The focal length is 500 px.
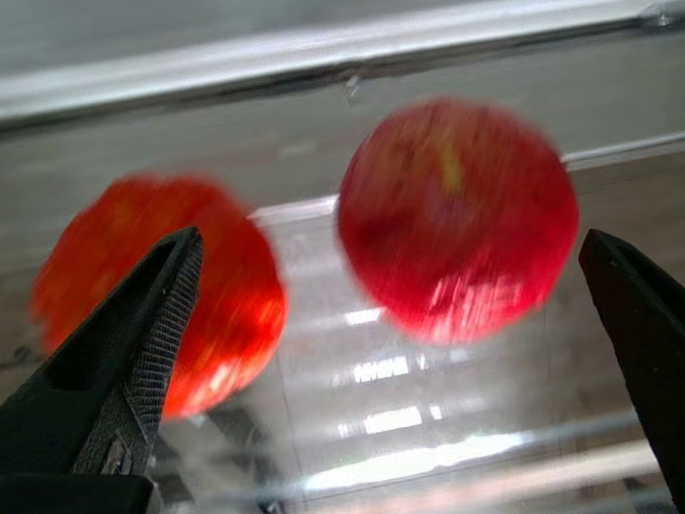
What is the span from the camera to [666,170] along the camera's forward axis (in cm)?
27.2

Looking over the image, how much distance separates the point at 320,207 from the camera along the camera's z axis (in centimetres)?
27.6

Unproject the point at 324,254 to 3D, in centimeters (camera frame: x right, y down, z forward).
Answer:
(-1.1, -0.1, 28.4)

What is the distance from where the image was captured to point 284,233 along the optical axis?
280 millimetres

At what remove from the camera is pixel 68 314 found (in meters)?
0.151

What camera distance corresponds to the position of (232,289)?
156 millimetres

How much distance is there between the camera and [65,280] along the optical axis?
0.154 m

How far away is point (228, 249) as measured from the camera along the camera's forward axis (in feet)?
0.513

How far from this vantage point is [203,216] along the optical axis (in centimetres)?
15.7

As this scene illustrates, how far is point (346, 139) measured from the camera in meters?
0.269
